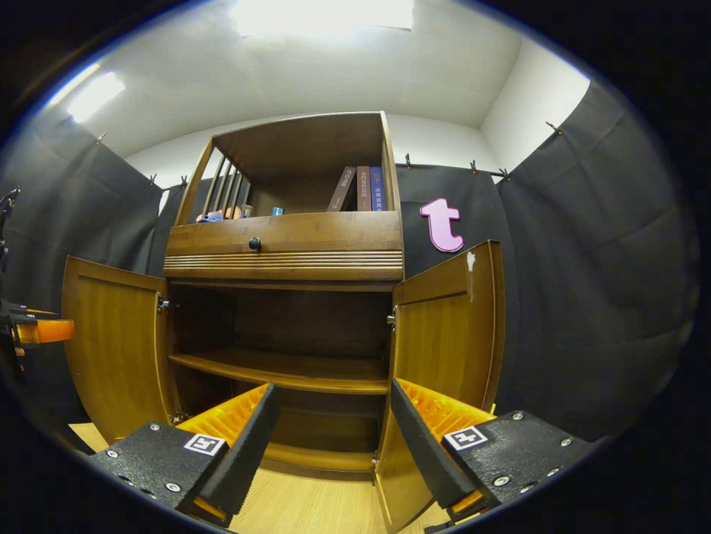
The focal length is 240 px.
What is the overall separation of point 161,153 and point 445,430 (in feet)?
11.146

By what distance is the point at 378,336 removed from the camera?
807 mm

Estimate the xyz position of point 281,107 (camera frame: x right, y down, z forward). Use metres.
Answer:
(-0.710, -1.928, 1.874)

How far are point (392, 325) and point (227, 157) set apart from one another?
0.903 meters

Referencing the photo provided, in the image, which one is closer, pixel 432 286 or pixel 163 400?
pixel 432 286

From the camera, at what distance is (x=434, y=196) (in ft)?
3.647

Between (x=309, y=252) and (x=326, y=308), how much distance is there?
0.446 m

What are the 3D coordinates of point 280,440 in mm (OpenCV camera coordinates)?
(-236, 674, 575)

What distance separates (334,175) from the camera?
3.100ft

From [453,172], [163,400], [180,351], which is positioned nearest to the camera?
[163,400]

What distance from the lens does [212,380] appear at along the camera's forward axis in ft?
2.138

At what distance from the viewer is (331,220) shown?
0.466 metres

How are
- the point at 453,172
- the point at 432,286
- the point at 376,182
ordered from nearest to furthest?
the point at 432,286, the point at 376,182, the point at 453,172

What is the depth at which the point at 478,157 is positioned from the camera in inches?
71.65

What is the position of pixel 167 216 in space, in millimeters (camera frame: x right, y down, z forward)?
(-1123, -360, 1074)

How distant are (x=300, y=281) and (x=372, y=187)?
0.466 m

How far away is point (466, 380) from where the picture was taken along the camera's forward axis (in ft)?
0.505

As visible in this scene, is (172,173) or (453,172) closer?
(453,172)

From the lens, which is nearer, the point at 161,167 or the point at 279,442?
the point at 279,442

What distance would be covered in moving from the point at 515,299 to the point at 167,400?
55.32 inches

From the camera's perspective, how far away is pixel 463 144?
6.177ft

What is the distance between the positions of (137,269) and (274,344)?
3.099 ft

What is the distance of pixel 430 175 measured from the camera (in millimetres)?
1158
